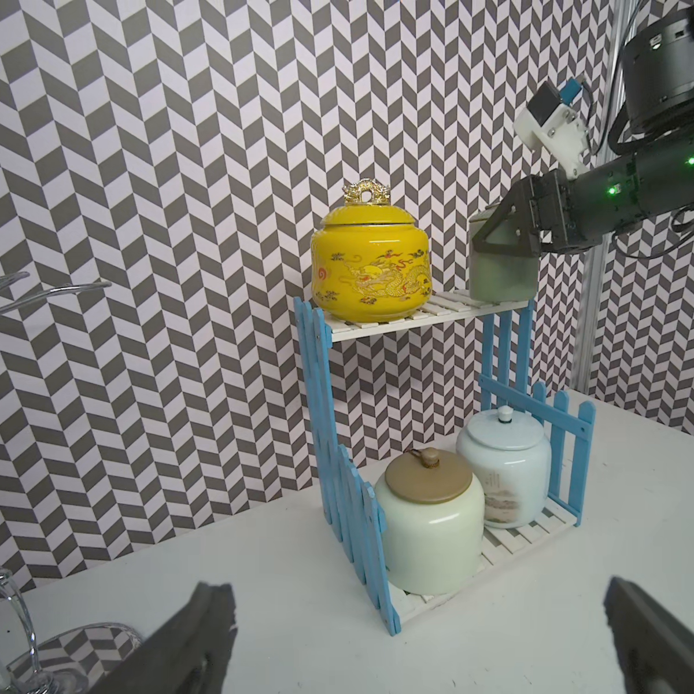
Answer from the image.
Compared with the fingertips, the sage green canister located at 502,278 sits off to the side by 11.9 cm to the right.
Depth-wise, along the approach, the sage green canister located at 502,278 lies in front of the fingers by 38.6 cm.
